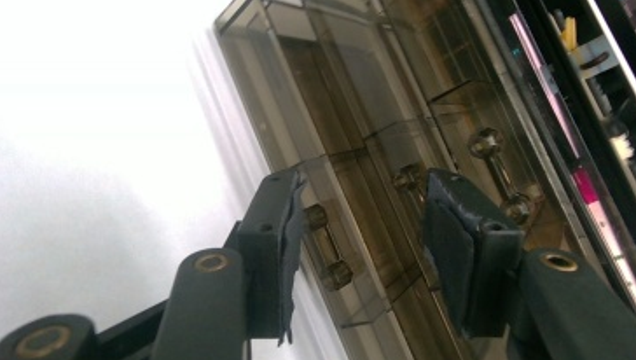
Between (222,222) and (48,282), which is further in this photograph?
(222,222)

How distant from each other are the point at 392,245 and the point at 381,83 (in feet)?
0.229

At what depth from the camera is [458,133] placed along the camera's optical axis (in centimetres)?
14.1

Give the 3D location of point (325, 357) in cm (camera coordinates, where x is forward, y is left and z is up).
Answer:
(15.8, -0.3, -7.3)

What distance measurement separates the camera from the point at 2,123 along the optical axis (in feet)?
0.352

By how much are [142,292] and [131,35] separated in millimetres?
96

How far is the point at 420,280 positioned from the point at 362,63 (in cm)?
9.6

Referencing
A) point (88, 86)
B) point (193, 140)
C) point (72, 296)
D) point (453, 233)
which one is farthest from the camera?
point (193, 140)

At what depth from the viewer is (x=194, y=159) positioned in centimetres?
14.7

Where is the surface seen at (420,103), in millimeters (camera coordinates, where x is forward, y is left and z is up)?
(149, -41, 30)

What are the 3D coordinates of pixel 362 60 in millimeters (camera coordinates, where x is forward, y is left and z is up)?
(161, -19, 51)

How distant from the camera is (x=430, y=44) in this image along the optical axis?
14.2 centimetres

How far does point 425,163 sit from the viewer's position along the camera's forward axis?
0.501 ft

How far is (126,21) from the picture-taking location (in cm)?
14.7

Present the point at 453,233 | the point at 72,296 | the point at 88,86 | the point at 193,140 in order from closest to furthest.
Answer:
the point at 453,233 < the point at 72,296 < the point at 88,86 < the point at 193,140

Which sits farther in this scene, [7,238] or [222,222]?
[222,222]

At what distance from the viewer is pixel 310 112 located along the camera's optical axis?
0.173 meters

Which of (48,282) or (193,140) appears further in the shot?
(193,140)

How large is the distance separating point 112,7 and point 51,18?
0.078 ft

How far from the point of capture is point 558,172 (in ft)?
0.404

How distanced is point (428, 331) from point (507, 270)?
0.104m

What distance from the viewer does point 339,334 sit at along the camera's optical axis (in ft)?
0.550
